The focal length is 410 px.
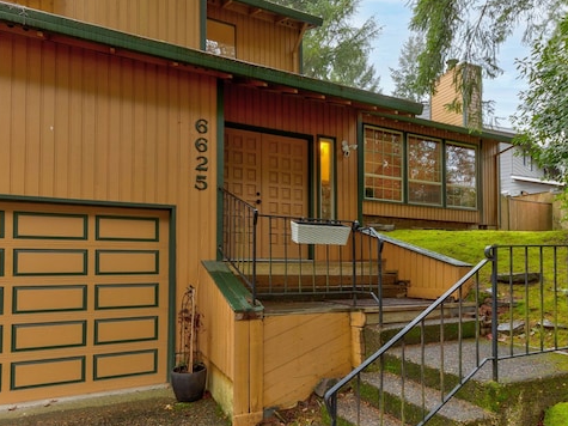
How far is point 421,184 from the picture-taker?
9.96 meters

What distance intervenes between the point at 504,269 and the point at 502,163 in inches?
597

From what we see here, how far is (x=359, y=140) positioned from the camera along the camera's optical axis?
6.78m

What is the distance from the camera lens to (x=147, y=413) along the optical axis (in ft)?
13.7

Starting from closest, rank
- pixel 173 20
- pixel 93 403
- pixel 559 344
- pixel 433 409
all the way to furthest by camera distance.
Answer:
pixel 433 409 < pixel 559 344 < pixel 93 403 < pixel 173 20

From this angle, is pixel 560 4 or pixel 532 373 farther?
pixel 560 4

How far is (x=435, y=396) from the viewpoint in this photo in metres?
3.06

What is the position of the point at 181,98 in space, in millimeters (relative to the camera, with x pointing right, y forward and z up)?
(-1236, 5082, 1395)

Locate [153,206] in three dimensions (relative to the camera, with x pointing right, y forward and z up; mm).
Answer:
(-1473, 4855, 82)

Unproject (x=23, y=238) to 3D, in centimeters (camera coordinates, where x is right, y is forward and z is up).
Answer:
(-262, 444, -25)

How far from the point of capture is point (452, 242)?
7.21m

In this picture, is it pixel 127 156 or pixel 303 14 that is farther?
pixel 303 14

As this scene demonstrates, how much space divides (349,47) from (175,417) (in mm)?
14539

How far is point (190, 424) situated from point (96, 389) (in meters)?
1.30

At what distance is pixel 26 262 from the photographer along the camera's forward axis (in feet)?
14.5

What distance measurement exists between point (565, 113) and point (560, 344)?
406cm

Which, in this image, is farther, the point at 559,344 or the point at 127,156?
the point at 127,156

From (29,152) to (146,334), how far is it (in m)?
2.27

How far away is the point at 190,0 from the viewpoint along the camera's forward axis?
551 centimetres

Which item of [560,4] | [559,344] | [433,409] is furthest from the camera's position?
[560,4]

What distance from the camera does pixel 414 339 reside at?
402 centimetres

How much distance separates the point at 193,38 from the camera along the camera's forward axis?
550 centimetres

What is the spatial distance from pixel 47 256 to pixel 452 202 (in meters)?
9.17
